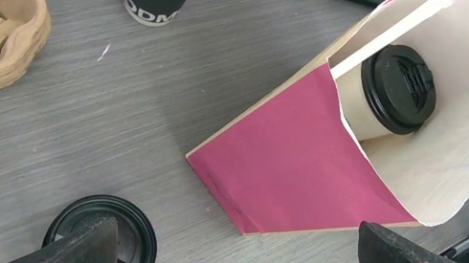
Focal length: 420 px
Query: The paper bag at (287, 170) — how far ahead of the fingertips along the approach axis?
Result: 11.5 cm
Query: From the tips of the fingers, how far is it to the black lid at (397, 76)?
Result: 29.8 cm
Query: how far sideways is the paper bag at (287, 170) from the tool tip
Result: Right by 3.4 cm
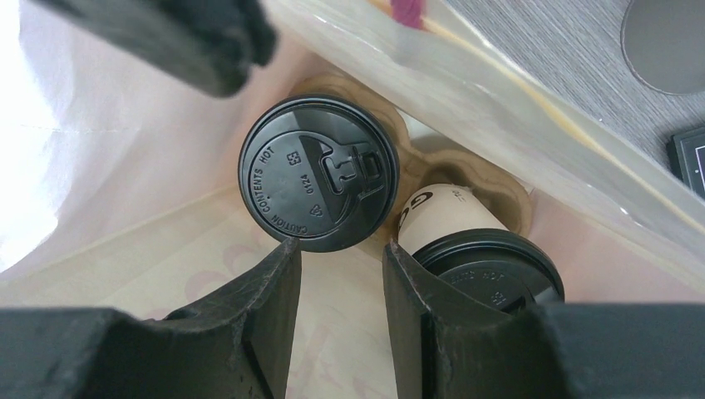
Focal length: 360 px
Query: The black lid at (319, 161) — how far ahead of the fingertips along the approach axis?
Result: 5.6 cm
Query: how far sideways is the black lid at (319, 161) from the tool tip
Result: Left by 1.2 cm
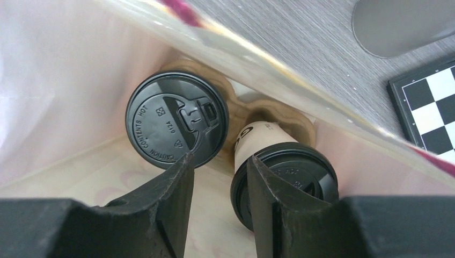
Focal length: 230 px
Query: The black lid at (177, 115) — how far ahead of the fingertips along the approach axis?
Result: 5.2 cm
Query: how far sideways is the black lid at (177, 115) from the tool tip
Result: Left by 3.6 cm
